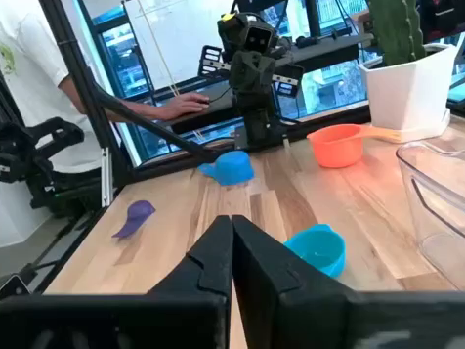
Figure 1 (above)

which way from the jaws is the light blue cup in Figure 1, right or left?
Right.
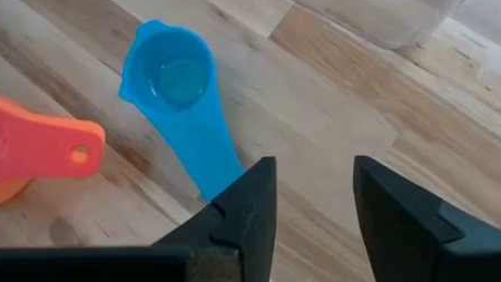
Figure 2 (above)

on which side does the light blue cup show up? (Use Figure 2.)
Left.
